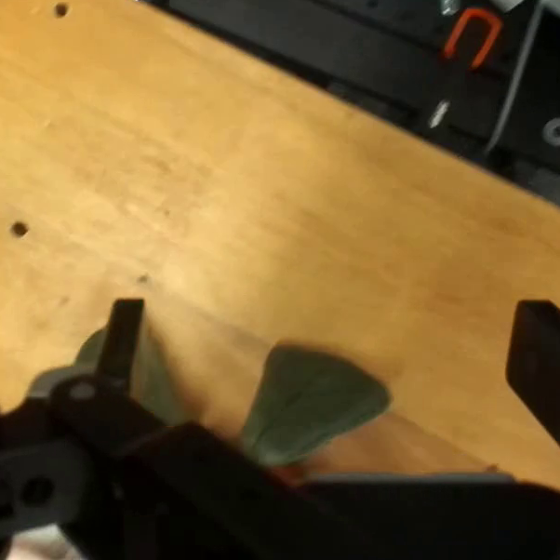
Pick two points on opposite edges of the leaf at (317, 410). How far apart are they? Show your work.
Actual size ~ 5.8 cm
Opposite edges: (300, 460), (336, 356)
Apparent size = sqrt((336 - 300)**2 + (460 - 356)**2) = 110 px
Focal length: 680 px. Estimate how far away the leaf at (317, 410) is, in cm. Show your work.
Depth = focal length * actual size / apparent size = 680 * 5.8 / 110 = 35.9 cm
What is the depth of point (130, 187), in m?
0.390
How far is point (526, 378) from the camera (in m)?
0.153
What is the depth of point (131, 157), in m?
0.391
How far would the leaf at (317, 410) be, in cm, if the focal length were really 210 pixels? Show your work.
Depth = focal length * actual size / apparent size = 210 * 5.8 / 110 = 11.1 cm
